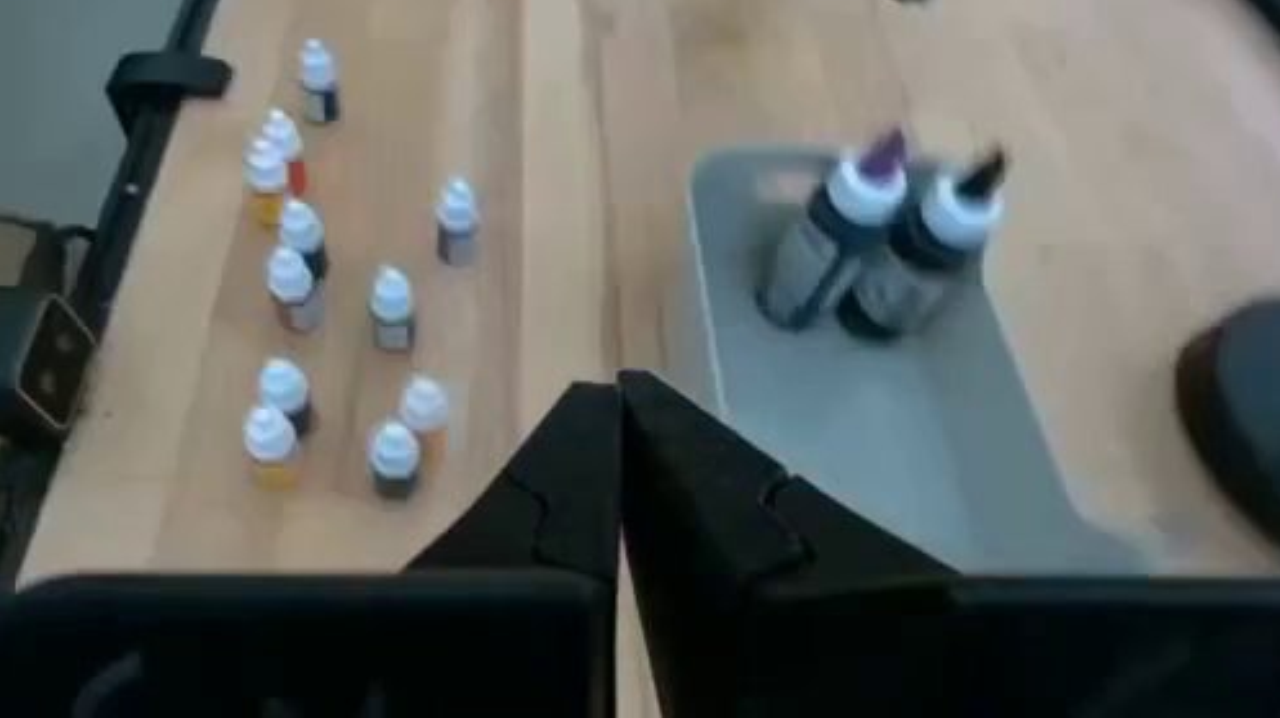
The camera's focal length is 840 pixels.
Q: Not the length, the width: how wide is the dark bottle at (938, 232)? A rough figure will do. Reply in plain English.
A: About 4 centimetres, judging by the image.
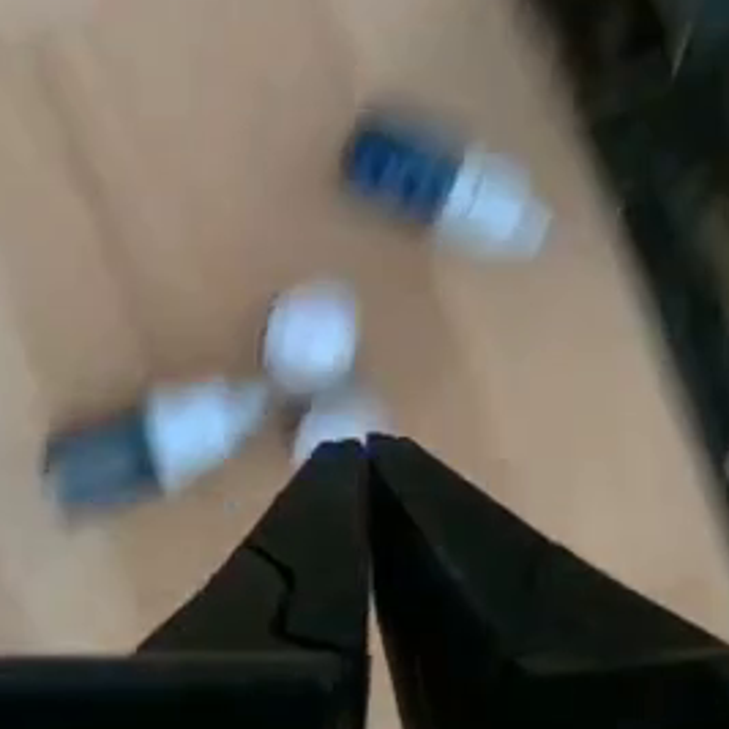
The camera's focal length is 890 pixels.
Q: Not the length, the width: how wide is the bottle at (446, 187)? A rough figure will do. Reply in plain English.
A: About 2 centimetres, judging by the image.
